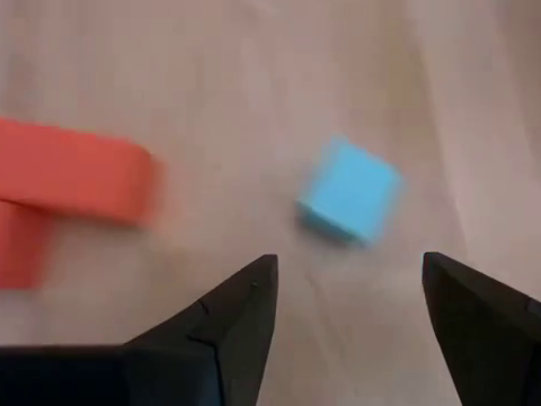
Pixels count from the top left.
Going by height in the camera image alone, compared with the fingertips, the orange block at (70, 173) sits higher.
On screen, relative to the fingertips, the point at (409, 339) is lower.
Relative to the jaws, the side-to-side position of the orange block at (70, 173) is 10 centimeters left.
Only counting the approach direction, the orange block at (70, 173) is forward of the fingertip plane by 3 centimeters.
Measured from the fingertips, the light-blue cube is 3 centimeters away.
